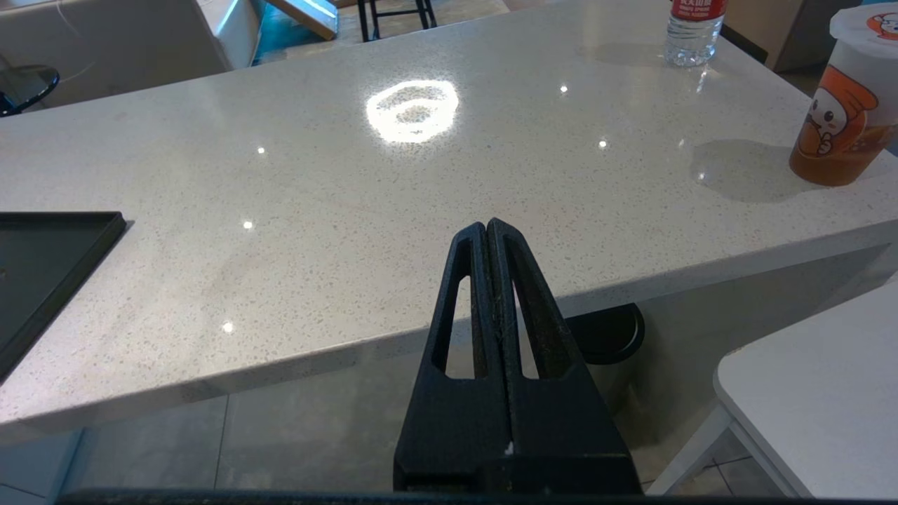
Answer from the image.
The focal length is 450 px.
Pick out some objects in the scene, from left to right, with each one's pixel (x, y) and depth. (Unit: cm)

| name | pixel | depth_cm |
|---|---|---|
| black tray | [45, 257] | 46.4 |
| clear water bottle | [694, 27] | 51.7 |
| white chair | [814, 400] | 36.9 |
| plastic drink cup | [852, 117] | 35.2 |

